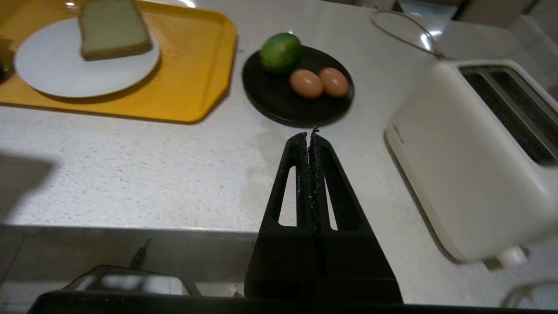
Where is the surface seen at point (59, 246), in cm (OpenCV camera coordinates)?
(-83.1, 33.2, 103.7)

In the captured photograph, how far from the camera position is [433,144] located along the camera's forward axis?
364mm

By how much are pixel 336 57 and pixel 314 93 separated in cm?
16.4

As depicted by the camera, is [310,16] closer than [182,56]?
No

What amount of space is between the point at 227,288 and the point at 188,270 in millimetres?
166

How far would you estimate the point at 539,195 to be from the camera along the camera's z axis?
260mm

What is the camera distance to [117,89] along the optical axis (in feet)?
1.387

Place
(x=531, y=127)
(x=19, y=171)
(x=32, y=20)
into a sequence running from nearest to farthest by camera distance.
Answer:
(x=531, y=127) < (x=19, y=171) < (x=32, y=20)

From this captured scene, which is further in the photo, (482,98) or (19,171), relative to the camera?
(19,171)

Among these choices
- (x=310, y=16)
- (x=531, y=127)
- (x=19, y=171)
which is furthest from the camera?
(x=310, y=16)

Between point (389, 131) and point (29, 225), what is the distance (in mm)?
495

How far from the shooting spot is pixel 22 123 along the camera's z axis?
38.9 cm

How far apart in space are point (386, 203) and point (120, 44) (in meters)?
0.496

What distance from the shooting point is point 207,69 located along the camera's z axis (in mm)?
506

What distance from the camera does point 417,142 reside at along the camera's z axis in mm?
392

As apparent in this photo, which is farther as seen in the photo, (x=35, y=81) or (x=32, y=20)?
(x=32, y=20)

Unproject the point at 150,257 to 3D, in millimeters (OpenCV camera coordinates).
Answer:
(-521, 397, 1107)

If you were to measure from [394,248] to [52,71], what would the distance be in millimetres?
572

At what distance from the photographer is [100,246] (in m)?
1.060

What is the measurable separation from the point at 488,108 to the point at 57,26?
0.658m

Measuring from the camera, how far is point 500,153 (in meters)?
0.287

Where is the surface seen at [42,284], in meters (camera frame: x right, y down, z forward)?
(-0.828, 0.440, 0.961)

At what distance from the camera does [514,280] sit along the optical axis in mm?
376
